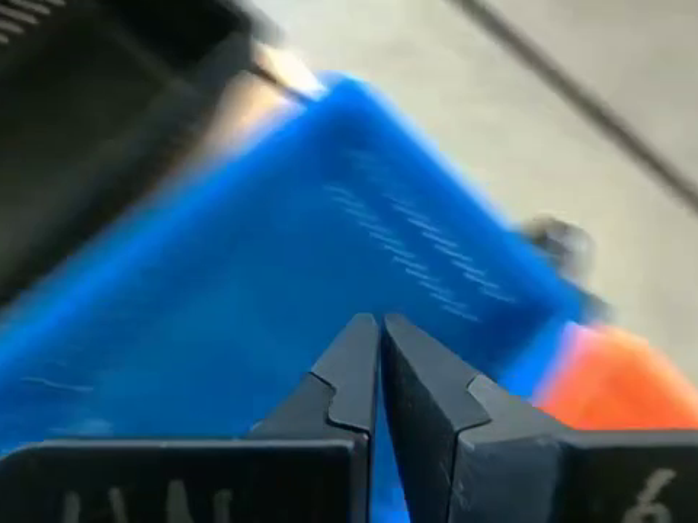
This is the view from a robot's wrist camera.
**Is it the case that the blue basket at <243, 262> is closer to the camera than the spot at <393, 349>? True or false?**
false

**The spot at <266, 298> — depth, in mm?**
224 millimeters

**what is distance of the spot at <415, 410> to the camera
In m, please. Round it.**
0.08 meters

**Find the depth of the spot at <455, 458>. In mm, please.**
62 millimeters

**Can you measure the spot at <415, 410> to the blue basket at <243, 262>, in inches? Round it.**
6 inches

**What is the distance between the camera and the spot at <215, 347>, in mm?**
215 millimeters

